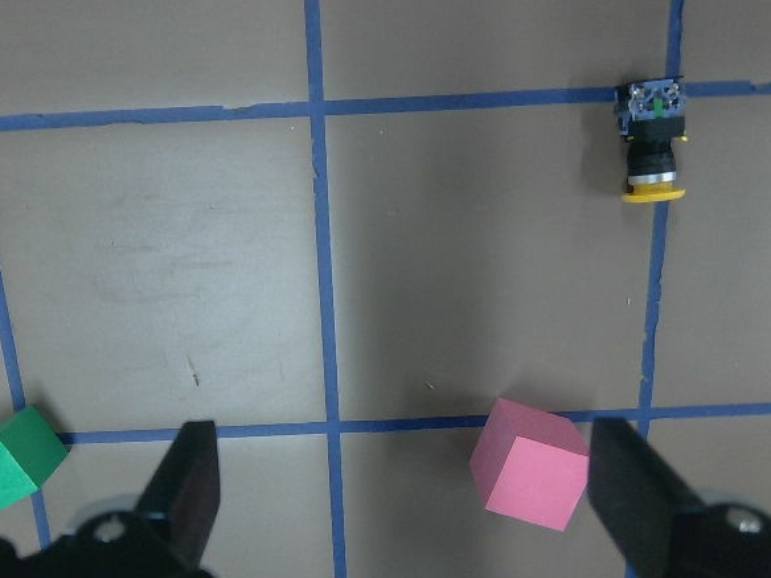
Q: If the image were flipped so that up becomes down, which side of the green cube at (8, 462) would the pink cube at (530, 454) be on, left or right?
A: Right
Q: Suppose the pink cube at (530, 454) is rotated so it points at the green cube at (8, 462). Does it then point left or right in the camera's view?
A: Left
